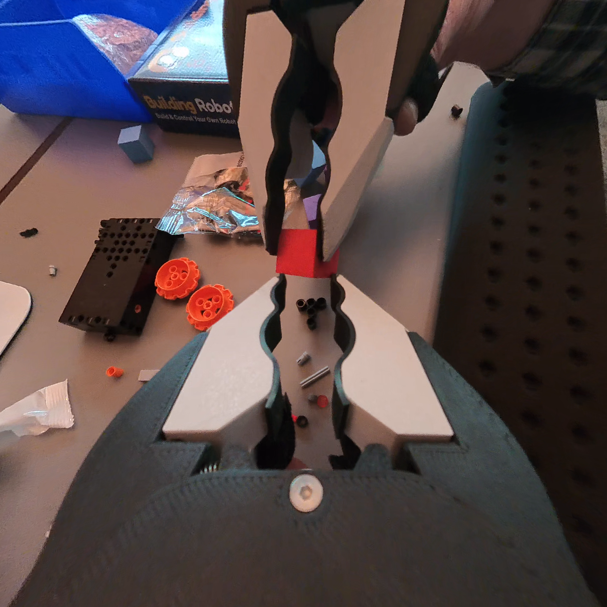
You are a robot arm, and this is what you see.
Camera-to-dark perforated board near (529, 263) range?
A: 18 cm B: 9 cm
A
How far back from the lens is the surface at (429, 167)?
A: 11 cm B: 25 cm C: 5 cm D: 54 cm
B
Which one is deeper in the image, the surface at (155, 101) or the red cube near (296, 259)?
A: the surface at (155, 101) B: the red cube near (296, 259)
A
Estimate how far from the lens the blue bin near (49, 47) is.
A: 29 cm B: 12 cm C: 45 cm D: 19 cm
A
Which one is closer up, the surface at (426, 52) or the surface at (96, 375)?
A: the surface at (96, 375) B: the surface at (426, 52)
B
